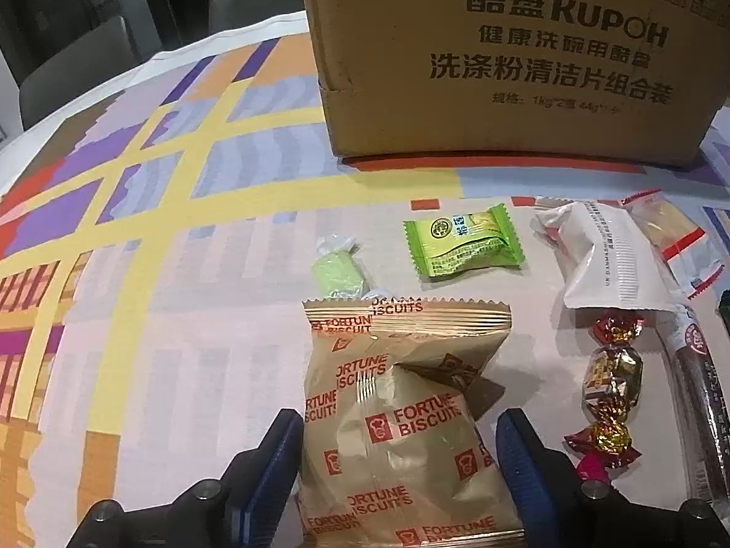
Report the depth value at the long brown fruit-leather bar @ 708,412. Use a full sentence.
The distance between the lens and the long brown fruit-leather bar @ 708,412 is 10.2 cm.
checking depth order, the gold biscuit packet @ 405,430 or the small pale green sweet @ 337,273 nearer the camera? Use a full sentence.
Comparing the gold biscuit packet @ 405,430 and the small pale green sweet @ 337,273, the smaller distance from the camera belongs to the gold biscuit packet.
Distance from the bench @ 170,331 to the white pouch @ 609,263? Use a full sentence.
The white pouch @ 609,263 and the bench @ 170,331 are 18.2 cm apart.
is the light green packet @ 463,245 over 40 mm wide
nope
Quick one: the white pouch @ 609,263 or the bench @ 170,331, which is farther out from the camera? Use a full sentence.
Measured from the camera, the farther of the bench @ 170,331 and the white pouch @ 609,263 is the bench.
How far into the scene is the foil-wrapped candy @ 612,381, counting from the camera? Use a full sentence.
Measured from the camera, the foil-wrapped candy @ 612,381 is 10.9 cm away.
